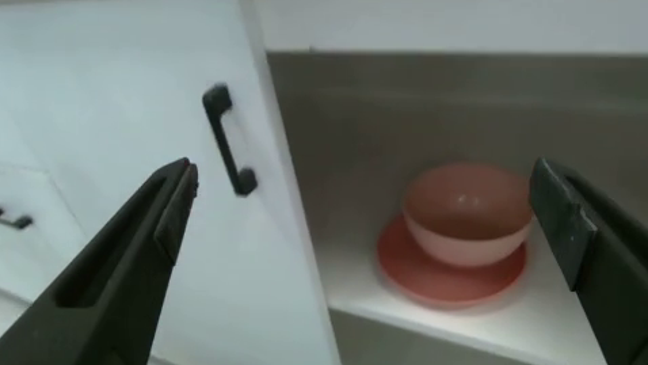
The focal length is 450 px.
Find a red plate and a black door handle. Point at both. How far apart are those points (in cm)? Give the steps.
Red plate: at (449, 288), depth ≈ 47.3 cm
Black door handle: at (217, 98), depth ≈ 34.5 cm
Gap across the image ≈ 27.6 cm
Depth gap = 47.3 − 34.5 = 12.8 cm
Straight-line distance = √(gap across the image² + depth gap²) = √(27.6² + 12.8²) = 30.4 cm
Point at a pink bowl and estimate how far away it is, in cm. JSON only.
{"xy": [467, 210], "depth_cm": 55.6}
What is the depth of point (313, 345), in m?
0.533
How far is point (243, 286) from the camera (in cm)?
52.1
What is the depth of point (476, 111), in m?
0.767
